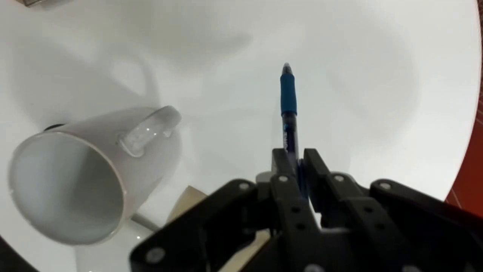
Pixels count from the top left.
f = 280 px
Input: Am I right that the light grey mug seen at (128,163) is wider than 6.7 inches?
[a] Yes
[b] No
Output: b
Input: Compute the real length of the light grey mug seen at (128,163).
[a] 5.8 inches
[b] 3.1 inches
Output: a
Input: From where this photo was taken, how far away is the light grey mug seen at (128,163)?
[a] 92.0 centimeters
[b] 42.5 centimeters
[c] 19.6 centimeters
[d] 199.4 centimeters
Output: c
